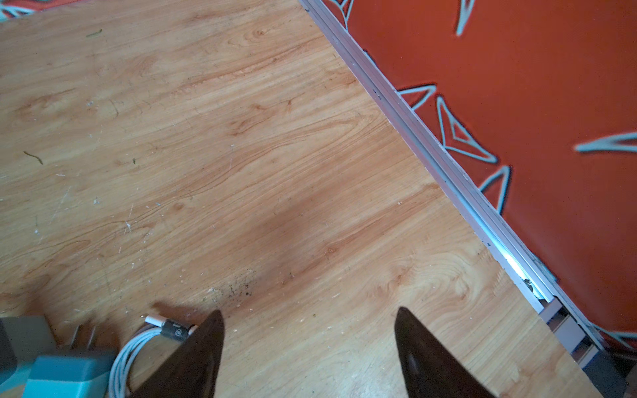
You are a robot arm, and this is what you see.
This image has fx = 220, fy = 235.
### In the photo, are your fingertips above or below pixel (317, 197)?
The fingertips appear below pixel (317, 197) in the photo.

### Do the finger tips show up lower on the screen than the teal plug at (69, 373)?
No.

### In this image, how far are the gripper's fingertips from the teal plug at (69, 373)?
Around 7.5 inches to the teal plug at (69, 373).

